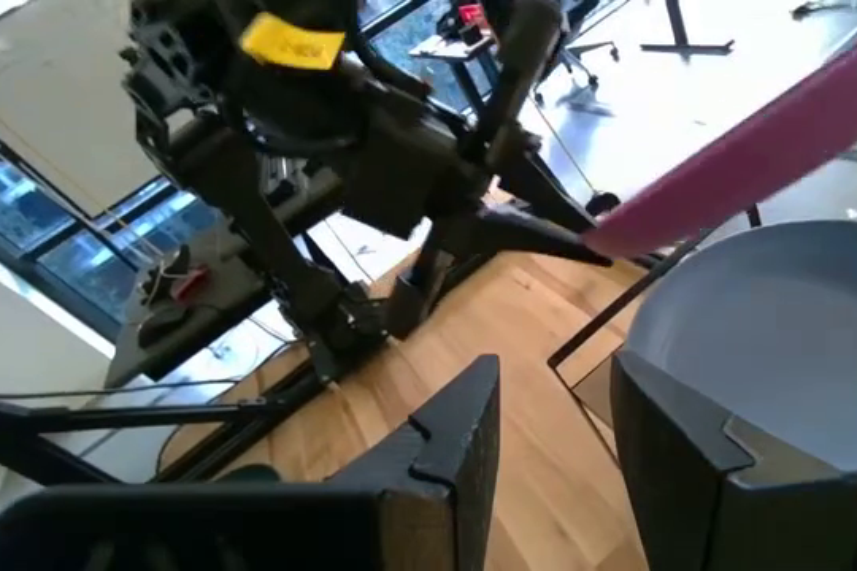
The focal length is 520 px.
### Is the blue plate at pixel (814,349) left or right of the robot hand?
right

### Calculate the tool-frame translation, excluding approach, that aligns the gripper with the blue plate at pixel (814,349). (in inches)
7 right / 4 down

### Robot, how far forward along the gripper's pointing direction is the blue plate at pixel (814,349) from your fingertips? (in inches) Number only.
7

